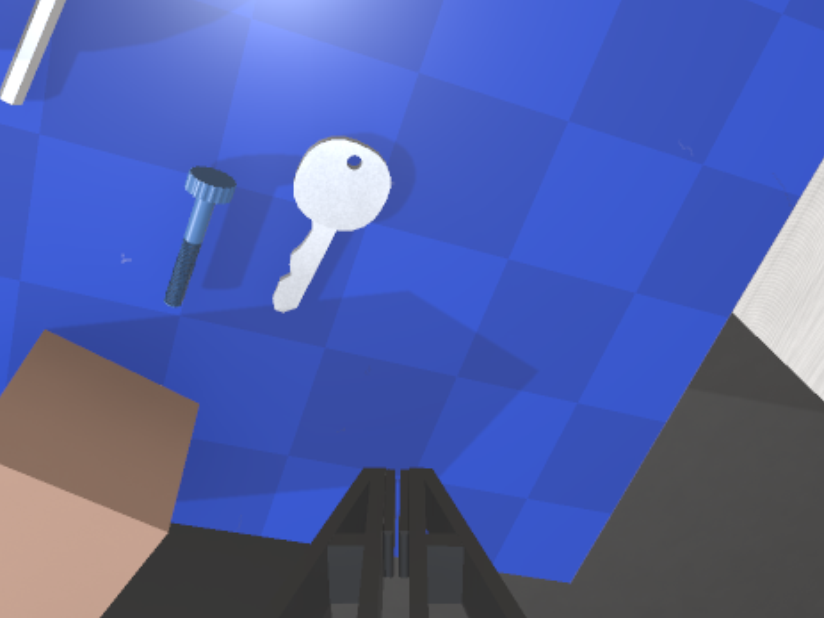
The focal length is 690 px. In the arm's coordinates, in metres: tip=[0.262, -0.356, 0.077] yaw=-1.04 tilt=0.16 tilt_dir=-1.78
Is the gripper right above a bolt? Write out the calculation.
Bolt: at (207, 193)
Going straight down, the gripper lands at: (375, 325)
Offset right in the picture ≈ -0.041 m
Offset up in the picture ≈ 0.048 m
Picture right, in the arm's axes = (cos(yaw), sin(yaw)) = (cos(-1.04), sin(-1.04)) = (0.506, -0.862)
Picture up, in the arm's axes = (-sin(yaw), cos(yaw)) = (0.862, 0.506)
Move = offset right × picture right + offset up × picture up = -0.041 × (0.506, -0.862) + 0.048 × (0.862, 0.506) = (0.021, 0.060) m
Target = tip + move = (0.262, -0.356) + (0.021, 0.060) = (0.283, -0.296) m
Distance to move = √(0.021² + 0.060²) = 0.064 m
Lined up (within 0.02 m)? 0.064 ≥ 0.02, so no
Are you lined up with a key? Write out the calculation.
Key: at (331, 205)
Going straight down, the gripper lands at: (375, 325)
Offset right in the picture ≈ -0.011 m
Offset up in the picture ≈ 0.040 m
Picture right, in the arm's axes = (cos(yaw), sin(yaw)) = (cos(-1.04), sin(-1.04)) = (0.506, -0.862)
Picture up, in the arm's axes = (-sin(yaw), cos(yaw)) = (0.862, 0.506)
Move = offset right × picture right + offset up × picture up = -0.011 × (0.506, -0.862) + 0.040 × (0.862, 0.506) = (0.029, 0.030) m
Target = tip + move = (0.262, -0.356) + (0.029, 0.030) = (0.291, -0.326) m
Distance to move = √(0.029² + 0.030²) = 0.042 m
Lined up (within 0.02 m)? 0.042 ≥ 0.02, so no
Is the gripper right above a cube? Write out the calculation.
Cube: at (52, 497)
Going straight down, the gripper lands at: (375, 325)
Offset right in the picture ≈ -0.078 m
Offset up in the picture ≈ -0.010 m
Picture right, in the arm's axes = (cos(yaw), sin(yaw)) = (cos(-1.04), sin(-1.04)) = (0.506, -0.862)
Picture up, in the arm's axes = (-sin(yaw), cos(yaw)) = (0.862, 0.506)
Move = offset right × picture right + offset up × picture up = -0.078 × (0.506, -0.862) + (-0.010) × (0.862, 0.506) = (-0.048, 0.062) m
Target = tip + move = (0.262, -0.356) + (-0.048, 0.062) = (0.214, -0.294) m
Distance to move = √((-0.048)² + 0.062²) = 0.078 m
Lined up (within 0.02 m)? 0.078 ≥ 0.02, so no
